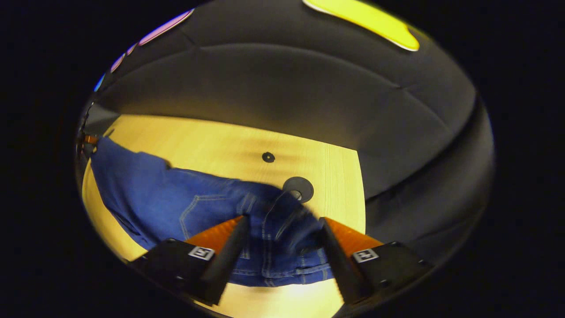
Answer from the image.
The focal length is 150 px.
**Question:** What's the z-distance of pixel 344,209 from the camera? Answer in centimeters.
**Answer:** Roughly 26.4 cm

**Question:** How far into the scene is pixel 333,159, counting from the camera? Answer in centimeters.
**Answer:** Roughly 33.0 cm

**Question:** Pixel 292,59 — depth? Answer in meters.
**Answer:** Roughly 0.151 m

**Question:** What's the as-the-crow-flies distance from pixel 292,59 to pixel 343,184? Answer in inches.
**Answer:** Roughly 11.5 in

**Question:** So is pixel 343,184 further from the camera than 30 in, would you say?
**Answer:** No

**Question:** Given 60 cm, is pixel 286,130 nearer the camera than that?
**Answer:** Yes

